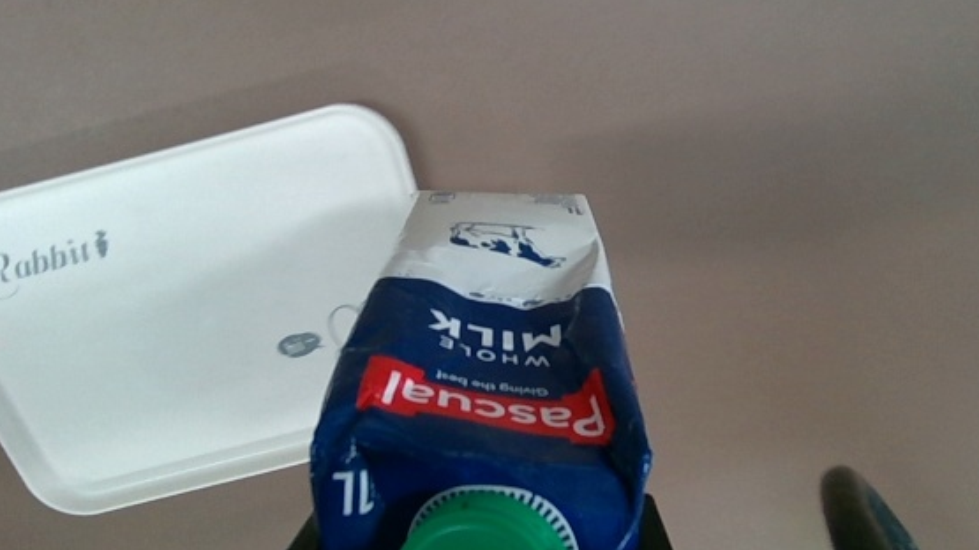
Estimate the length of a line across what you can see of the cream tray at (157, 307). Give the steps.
True size ≈ 22.3 cm
Opposite edges: (155, 153), (239, 479)
Size in pixels = √((239 − 155)² + (479 − 153)²) = 337 px
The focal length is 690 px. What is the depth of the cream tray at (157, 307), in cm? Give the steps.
Depth = focal length × true size ÷ size in pixels = 690 × 22.3 ÷ 337 = 45.7 cm
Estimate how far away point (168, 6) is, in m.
0.369
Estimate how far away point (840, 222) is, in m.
0.442
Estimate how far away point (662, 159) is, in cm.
41.9
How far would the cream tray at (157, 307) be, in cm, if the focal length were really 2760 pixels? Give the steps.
Depth = focal length × true size ÷ size in pixels = 2760 × 22.3 ÷ 337 = 182.6 cm
